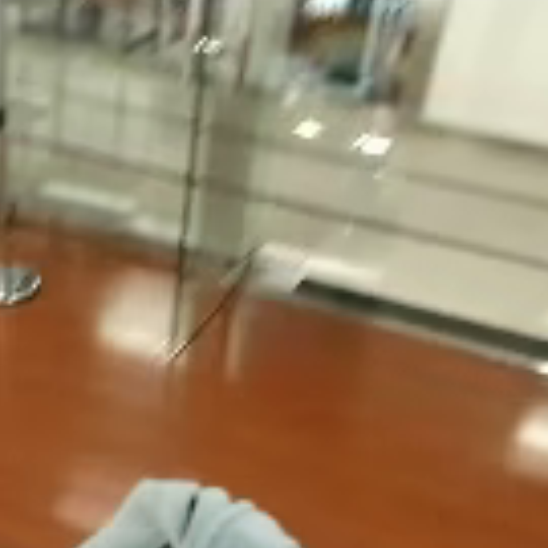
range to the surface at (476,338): 272.5 cm.
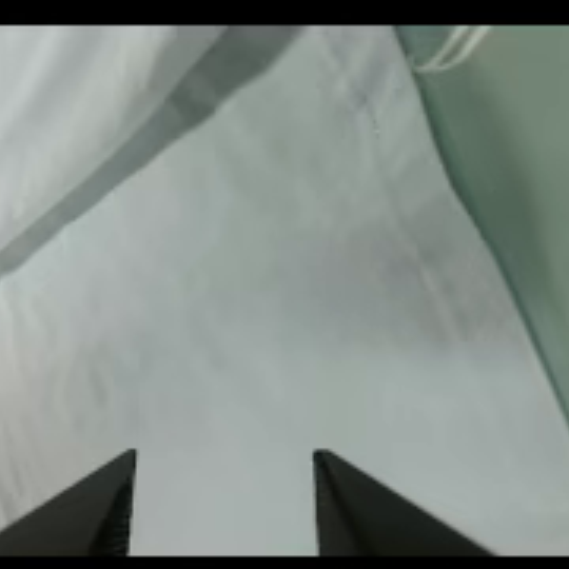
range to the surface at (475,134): 19.5 cm.
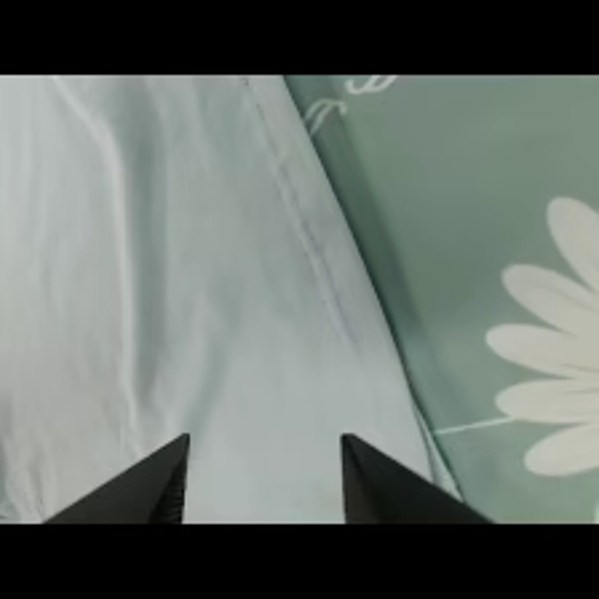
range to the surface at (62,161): 30.7 cm.
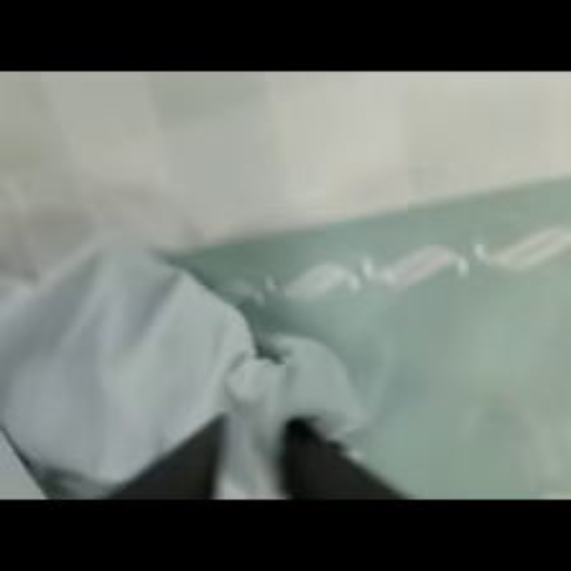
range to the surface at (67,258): 24.0 cm.
